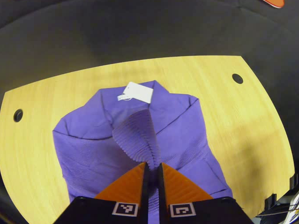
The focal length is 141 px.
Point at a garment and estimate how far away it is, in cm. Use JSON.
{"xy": [101, 144], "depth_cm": 30.4}
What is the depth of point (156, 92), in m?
0.382
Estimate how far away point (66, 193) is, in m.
0.242
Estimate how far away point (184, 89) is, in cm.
41.2
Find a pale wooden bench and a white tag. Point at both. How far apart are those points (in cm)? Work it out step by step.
Pale wooden bench: at (251, 130), depth ≈ 36.4 cm
White tag: at (137, 91), depth ≈ 38.7 cm
Gap in the image plane ≈ 37.9 cm
Depth gap = 38.7 - 36.4 = 2.3 cm
Straight-line distance = √(gap in the image plane² + depth gap²) = √(37.9² + 2.3²) = 38.0 cm
